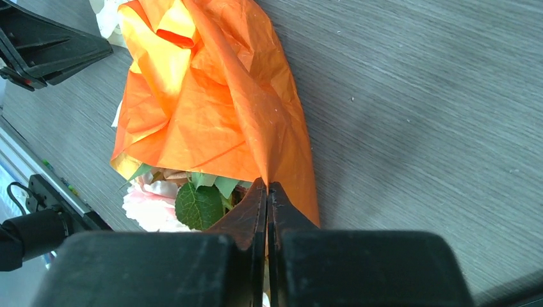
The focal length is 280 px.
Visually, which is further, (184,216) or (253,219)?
(184,216)

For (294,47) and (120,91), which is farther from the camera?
(120,91)

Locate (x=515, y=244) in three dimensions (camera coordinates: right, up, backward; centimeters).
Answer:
(16.5, -6.1, -18.7)

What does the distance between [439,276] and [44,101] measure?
54.2cm

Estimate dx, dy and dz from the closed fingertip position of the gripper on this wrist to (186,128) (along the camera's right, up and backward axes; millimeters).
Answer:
(-59, 36, -49)

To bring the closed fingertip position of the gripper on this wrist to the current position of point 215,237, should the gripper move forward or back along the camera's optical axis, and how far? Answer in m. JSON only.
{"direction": "back", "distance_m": 0.115}

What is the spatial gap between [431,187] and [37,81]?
15.29 inches

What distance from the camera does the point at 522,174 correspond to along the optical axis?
181 millimetres

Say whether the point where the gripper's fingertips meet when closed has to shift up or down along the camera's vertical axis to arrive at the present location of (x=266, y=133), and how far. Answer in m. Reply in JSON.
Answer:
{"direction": "up", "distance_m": 0.028}

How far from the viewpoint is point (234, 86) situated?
0.474ft

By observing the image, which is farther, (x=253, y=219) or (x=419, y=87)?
(x=419, y=87)

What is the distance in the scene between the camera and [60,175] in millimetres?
422

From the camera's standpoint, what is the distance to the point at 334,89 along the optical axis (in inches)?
8.94

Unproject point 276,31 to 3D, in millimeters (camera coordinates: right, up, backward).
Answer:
(3, 109, -242)

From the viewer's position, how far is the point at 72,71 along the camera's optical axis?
31.1 cm

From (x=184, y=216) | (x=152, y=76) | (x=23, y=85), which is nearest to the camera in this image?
(x=184, y=216)

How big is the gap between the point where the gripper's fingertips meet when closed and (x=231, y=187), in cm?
5.4

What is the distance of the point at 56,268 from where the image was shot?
0.03 m

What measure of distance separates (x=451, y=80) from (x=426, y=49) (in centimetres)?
2.8

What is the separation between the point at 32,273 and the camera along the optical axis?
48.9 centimetres

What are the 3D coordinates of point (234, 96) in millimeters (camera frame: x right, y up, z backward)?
(-20, 30, -144)

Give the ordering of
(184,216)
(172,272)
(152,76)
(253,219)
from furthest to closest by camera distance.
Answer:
(152,76), (184,216), (253,219), (172,272)

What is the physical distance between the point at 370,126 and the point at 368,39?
0.07m

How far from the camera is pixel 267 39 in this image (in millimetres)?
205

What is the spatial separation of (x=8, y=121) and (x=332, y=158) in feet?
1.86

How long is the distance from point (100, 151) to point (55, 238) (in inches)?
5.73

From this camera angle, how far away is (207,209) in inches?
7.80
